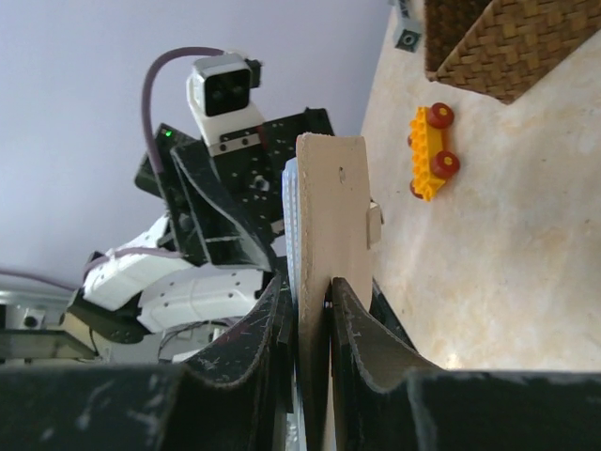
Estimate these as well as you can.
Please tell me the depth of the surface at x=236, y=118 as seen from the camera. The surface at x=236, y=118 sits about 35.6 cm away.
The surface at x=58, y=31 vs the surface at x=118, y=267: is the first one farther from the camera? yes
the surface at x=409, y=174 vs the surface at x=321, y=67, which is further away The surface at x=321, y=67, by depth.
What's the spatial distance between the surface at x=58, y=31 and the surface at x=409, y=174? Around 65.4 cm.
Tell me how far into the scene the surface at x=556, y=139 sits, measured from the camera. 28.2 cm or so.
